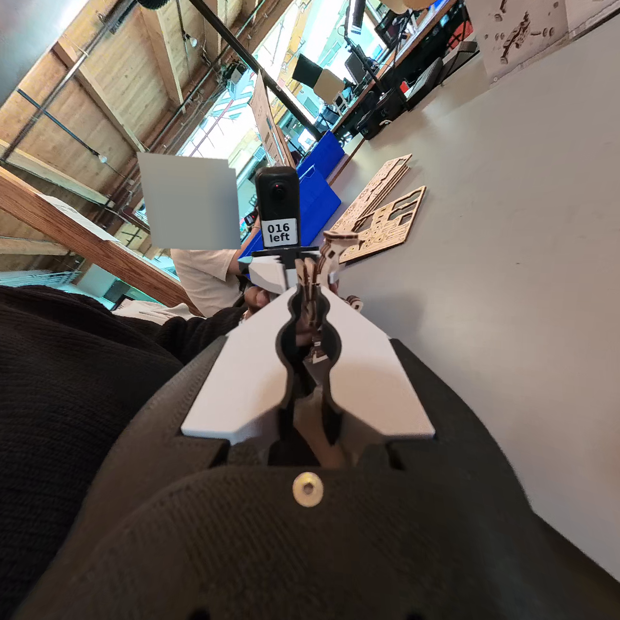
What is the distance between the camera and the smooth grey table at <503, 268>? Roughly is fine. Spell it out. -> seventeen centimetres
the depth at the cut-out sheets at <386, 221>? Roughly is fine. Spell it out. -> thirty-four centimetres
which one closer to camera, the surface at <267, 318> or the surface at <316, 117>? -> the surface at <267, 318>
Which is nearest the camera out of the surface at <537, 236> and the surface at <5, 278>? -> the surface at <537, 236>
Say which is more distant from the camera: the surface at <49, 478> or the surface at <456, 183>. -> the surface at <456, 183>
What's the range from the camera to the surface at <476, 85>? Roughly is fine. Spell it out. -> thirty-nine centimetres
